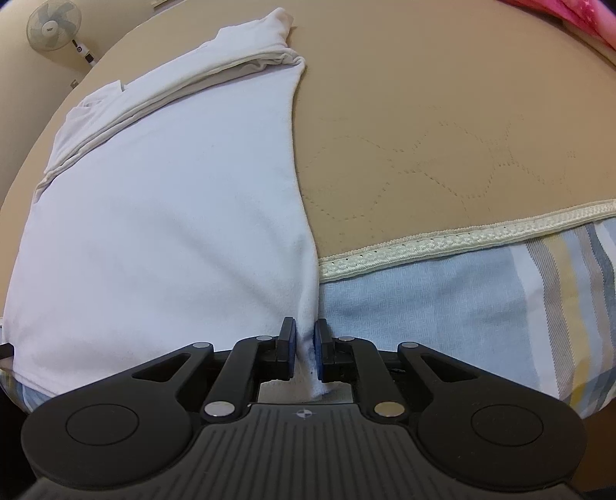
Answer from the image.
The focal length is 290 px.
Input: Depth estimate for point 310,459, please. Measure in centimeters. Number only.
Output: 4.6
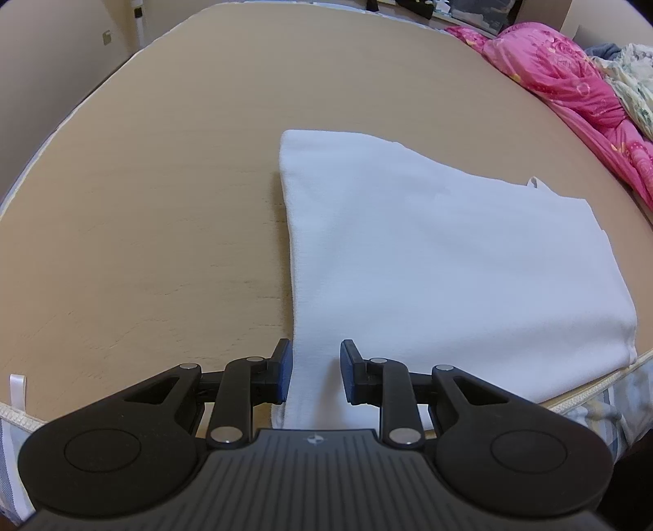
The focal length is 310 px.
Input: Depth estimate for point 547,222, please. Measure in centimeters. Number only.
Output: 27.8
